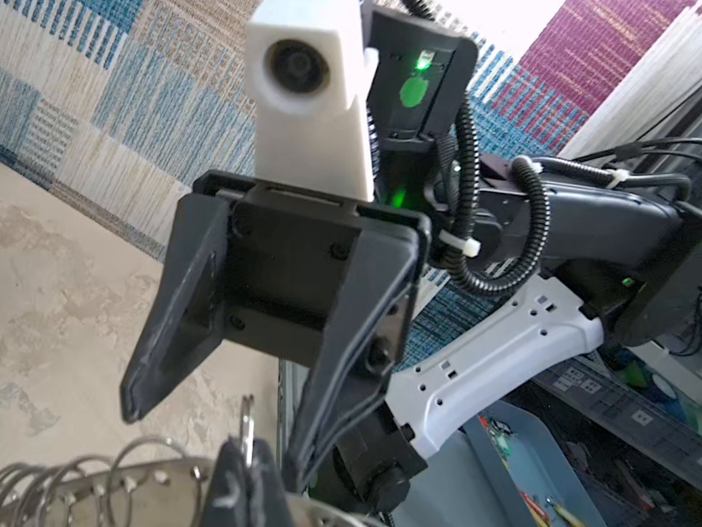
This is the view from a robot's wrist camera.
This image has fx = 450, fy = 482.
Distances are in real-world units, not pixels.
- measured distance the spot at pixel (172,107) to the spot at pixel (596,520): 92.9cm
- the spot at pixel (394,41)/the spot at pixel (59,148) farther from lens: The spot at pixel (59,148)
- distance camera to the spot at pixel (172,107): 62.5cm
